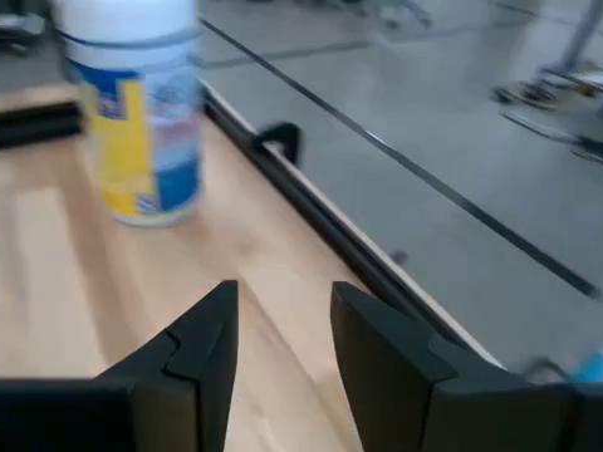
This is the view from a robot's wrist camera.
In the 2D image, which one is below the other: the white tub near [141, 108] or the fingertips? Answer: the fingertips
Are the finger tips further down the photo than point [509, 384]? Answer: no
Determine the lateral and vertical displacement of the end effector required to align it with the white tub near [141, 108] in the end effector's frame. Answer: left: 9.5 centimeters / up: 3.0 centimeters
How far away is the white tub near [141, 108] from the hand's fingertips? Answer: approximately 26.3 centimeters
